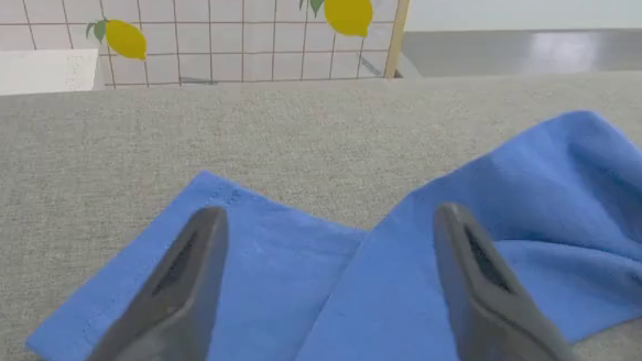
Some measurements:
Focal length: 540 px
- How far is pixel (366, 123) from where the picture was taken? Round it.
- About 31 cm.
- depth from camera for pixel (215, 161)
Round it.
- I'd say 27 cm.
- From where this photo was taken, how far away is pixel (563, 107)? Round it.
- I'd say 36 cm.
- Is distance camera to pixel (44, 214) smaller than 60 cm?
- yes
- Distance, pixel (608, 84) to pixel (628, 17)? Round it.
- Around 103 cm.
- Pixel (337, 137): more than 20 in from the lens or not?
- no
